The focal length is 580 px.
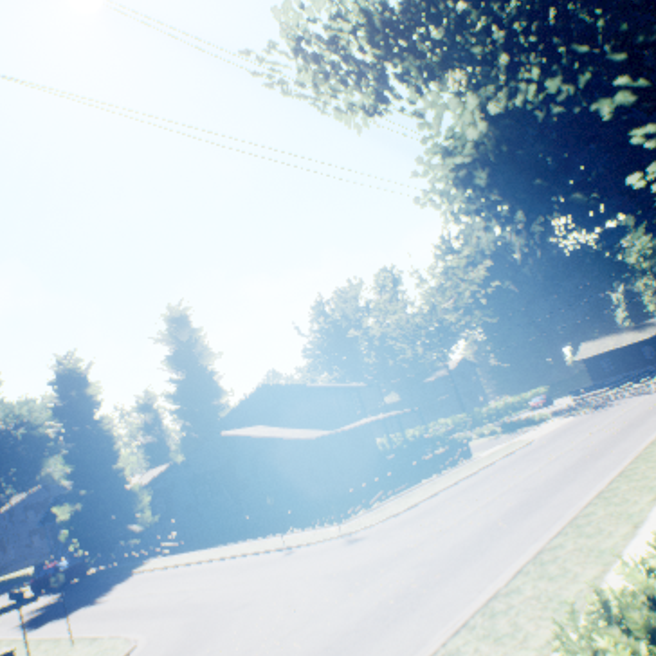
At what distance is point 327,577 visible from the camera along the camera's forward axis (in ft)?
56.2

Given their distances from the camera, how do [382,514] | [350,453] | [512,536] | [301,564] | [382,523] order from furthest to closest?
[350,453], [382,514], [382,523], [301,564], [512,536]

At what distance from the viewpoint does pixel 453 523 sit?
1979 centimetres

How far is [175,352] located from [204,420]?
8918mm

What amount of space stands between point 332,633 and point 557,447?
75.7 ft

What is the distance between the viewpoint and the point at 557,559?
40.9 ft

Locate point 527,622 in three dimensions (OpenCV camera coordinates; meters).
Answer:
(3.20, 4.84, 9.62)

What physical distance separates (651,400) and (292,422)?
26.2 metres

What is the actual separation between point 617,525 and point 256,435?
88.2 ft

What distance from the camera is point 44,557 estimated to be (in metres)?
73.5

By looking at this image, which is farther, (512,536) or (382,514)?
(382,514)

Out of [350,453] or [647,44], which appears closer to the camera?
[647,44]

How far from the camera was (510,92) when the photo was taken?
41.5ft

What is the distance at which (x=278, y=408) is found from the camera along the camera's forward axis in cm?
4882

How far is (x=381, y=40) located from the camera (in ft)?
36.9

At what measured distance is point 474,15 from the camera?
42.5ft

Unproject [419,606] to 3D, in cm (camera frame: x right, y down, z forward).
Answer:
(186, 593, 1226)

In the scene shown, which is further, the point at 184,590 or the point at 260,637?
the point at 184,590

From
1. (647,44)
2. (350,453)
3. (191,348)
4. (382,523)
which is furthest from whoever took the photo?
(191,348)

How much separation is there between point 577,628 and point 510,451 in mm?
31110

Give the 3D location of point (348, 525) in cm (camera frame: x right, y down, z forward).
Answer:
(79, 882, 2549)

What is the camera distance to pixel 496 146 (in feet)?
57.6

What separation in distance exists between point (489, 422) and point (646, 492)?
59026 mm
